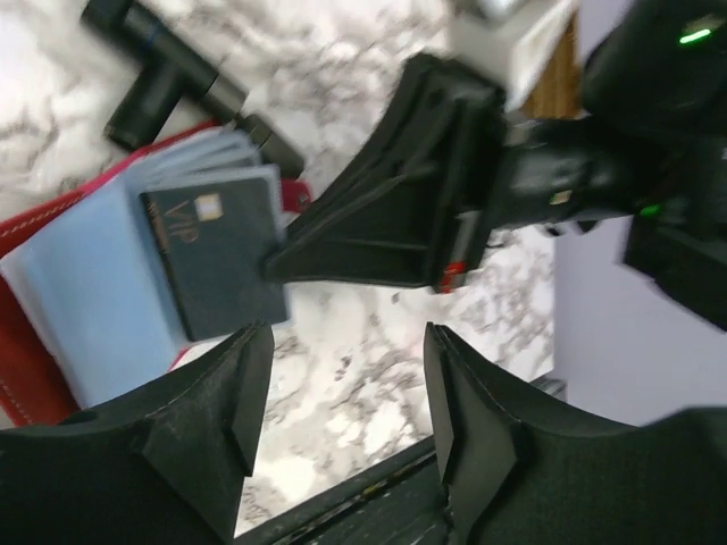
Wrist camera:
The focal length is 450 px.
Side offset from my fingertips to the red card holder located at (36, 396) in cm?
Answer: Left 12.5 centimetres
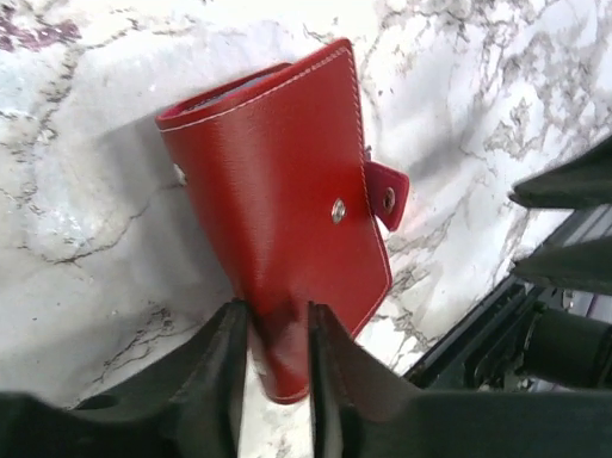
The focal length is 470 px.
Side offset from my fingertips to the red card holder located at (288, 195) in cm?
Answer: Right 0.4 centimetres
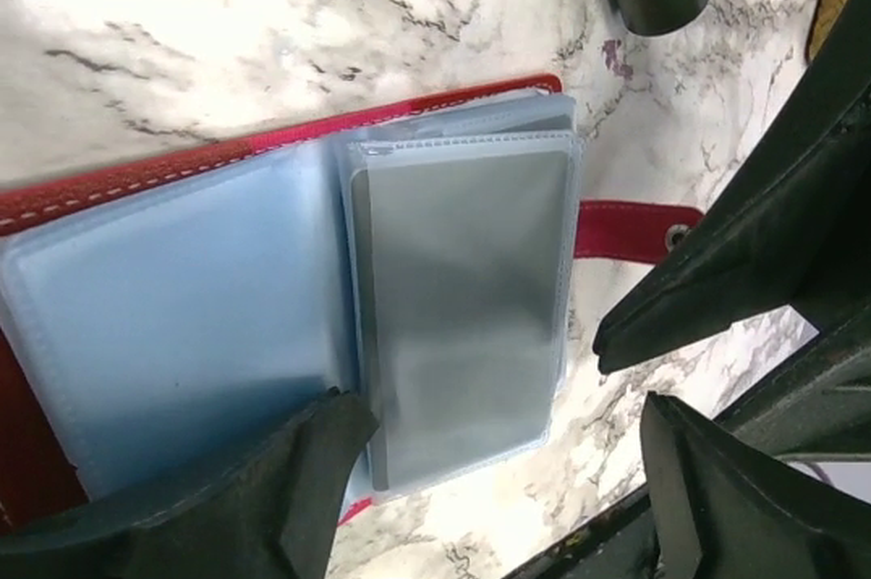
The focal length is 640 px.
Side offset from my fingertips to the red card holder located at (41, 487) in cm?
Answer: Left 7.1 centimetres
